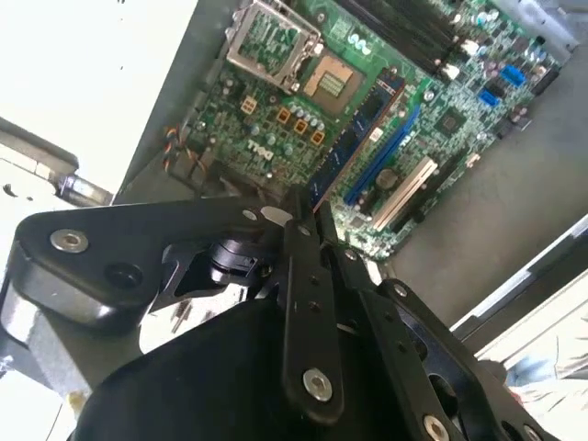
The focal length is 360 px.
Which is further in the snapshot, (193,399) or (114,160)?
(114,160)

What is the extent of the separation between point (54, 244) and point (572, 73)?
376 mm

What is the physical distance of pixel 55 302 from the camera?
6.5 cm

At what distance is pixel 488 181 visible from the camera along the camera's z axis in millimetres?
324

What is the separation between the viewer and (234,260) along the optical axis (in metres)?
0.107

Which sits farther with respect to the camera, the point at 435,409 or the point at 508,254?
the point at 508,254

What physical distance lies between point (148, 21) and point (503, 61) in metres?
0.282

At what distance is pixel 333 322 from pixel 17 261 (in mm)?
62

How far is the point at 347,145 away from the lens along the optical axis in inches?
5.63

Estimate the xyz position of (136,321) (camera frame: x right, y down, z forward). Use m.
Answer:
(-0.030, 0.019, 0.070)

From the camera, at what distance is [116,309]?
6.5cm

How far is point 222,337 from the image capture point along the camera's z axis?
73mm

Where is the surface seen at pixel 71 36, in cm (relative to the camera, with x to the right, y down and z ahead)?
(-10.3, -8.5, 16.7)

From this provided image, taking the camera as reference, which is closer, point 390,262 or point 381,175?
point 381,175

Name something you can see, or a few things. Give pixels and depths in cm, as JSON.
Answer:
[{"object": "ram", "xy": [359, 129], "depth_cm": 14.1}]

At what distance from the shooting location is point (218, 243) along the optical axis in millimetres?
103

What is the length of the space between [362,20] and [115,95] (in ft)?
0.656

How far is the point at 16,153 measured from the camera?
186mm
